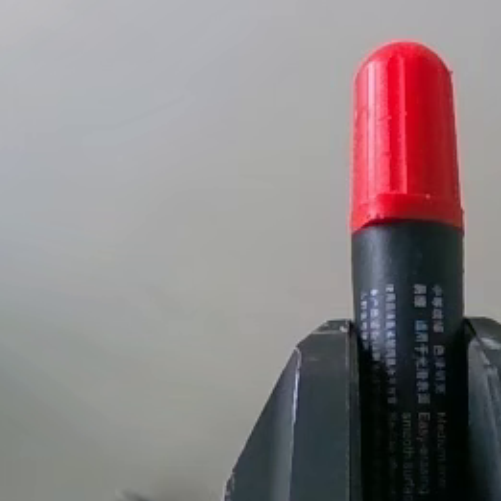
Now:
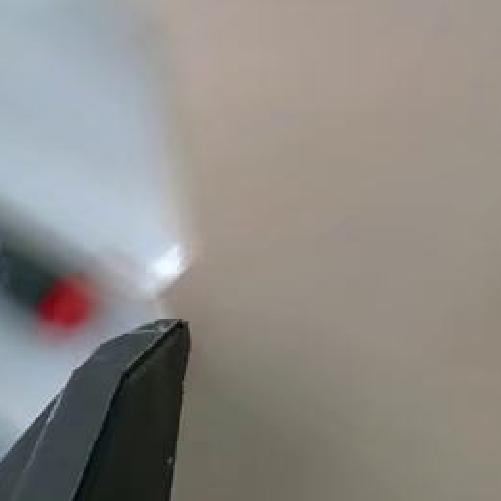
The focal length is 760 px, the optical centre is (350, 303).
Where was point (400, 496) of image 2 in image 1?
[91, 403]
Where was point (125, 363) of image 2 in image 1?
on the gripper
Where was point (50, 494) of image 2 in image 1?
on the gripper
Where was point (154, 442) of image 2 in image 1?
on the gripper
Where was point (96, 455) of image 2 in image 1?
on the gripper
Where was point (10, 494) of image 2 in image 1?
on the gripper
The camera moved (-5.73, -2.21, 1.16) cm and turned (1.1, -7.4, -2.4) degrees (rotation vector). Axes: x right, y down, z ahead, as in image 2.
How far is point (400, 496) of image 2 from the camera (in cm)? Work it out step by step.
Match in image 1: (91, 403)
Lens distortion: small
Without the rotation = (91, 403) rotated by (-1.1, 7.4, 2.4) degrees = (192, 406)
Parallax in x = 192 - 400 = -208 px
Pixels from centre = 192 - 350 = -158 px
Depth = (focal length * move right - pixels from centre * move ahead) / parallax = (760 * (-5.73) - (-158) * 1.16) / (-208) = (-4354.8 - (-183.28)) / (-208) = -4171.52 / (-208) = 20.1 cm
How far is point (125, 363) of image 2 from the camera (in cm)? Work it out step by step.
Match in image 1: it moves with the camera, so can't triangulate
Depth by eye ~ 10.1 cm
